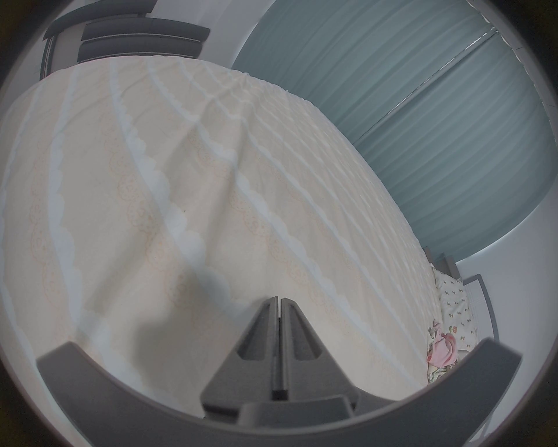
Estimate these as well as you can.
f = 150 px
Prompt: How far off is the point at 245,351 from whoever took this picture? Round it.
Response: Approx. 5 centimetres.

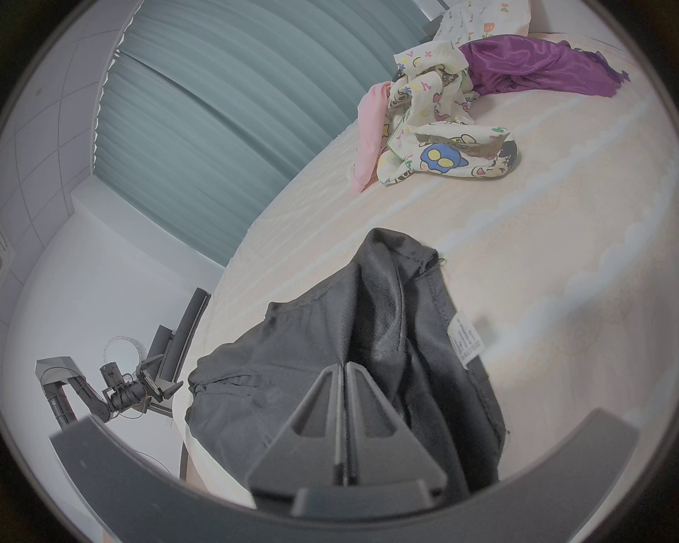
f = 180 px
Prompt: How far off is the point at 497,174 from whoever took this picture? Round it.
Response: Approx. 11 centimetres.

